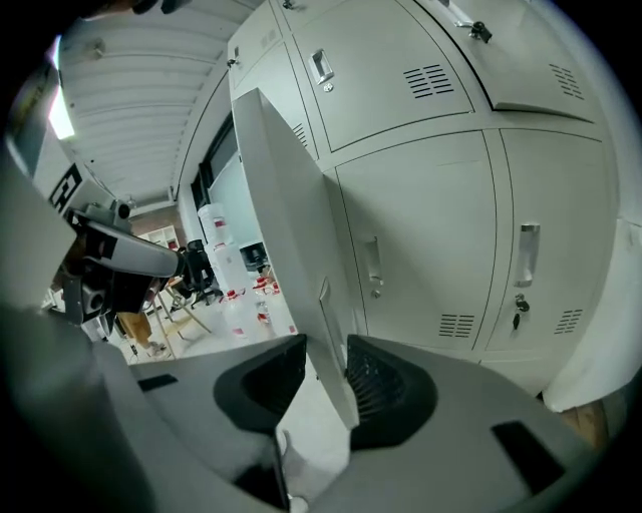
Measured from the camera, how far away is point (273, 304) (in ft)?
3.137

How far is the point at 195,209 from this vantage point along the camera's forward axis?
2723 mm

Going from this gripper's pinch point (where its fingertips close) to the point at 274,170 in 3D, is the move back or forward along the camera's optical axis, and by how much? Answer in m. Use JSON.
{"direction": "back", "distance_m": 0.024}

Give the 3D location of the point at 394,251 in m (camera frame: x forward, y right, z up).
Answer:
(0.259, 0.131, 0.012)

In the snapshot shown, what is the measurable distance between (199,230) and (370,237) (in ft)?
12.563

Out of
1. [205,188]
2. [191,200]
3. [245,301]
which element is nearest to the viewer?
[245,301]

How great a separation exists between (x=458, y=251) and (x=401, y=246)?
0.319 feet

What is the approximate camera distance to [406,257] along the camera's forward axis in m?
0.250

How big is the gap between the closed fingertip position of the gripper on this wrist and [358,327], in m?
0.304

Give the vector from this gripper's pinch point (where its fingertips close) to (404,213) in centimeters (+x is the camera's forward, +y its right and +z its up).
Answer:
(12.2, 14.4, 12.7)

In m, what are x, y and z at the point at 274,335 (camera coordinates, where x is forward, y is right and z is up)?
(1.260, -0.437, -0.697)

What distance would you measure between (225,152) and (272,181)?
2595 mm

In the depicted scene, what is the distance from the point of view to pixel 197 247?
1.970 metres

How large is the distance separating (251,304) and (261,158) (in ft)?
4.133

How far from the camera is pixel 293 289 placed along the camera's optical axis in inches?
3.92

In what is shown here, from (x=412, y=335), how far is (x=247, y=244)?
2127 millimetres

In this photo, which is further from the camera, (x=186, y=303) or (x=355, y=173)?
(x=186, y=303)

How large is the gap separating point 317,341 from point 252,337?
125.9 cm

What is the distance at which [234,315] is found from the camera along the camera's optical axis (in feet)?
3.323

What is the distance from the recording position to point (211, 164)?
2.082 metres

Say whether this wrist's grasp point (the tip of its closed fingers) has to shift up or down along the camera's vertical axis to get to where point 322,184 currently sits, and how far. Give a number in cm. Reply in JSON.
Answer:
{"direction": "up", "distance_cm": 17.3}

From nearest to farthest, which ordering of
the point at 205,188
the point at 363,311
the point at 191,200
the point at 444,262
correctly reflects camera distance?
the point at 444,262, the point at 363,311, the point at 205,188, the point at 191,200

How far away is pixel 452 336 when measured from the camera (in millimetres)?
233

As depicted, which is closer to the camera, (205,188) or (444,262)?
(444,262)

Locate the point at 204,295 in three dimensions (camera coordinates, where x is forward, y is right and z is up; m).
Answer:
(2.426, -2.258, -0.698)

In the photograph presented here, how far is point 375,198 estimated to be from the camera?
0.247 meters

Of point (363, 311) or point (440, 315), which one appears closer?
point (440, 315)
